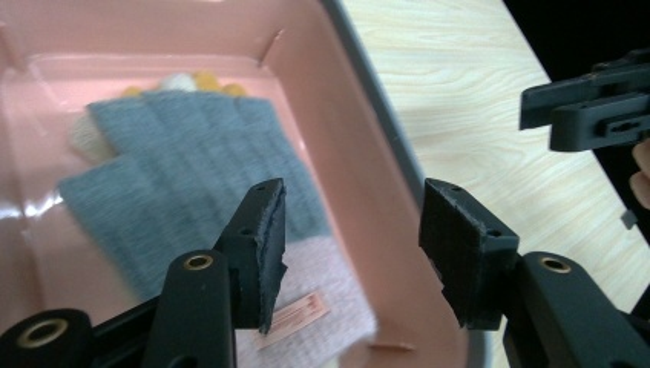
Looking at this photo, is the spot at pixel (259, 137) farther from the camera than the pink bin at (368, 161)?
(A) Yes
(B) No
(B) No
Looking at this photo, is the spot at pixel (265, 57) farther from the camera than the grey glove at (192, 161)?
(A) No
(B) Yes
(B) Yes
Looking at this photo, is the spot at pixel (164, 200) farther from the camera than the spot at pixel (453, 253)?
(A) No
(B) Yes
(B) Yes
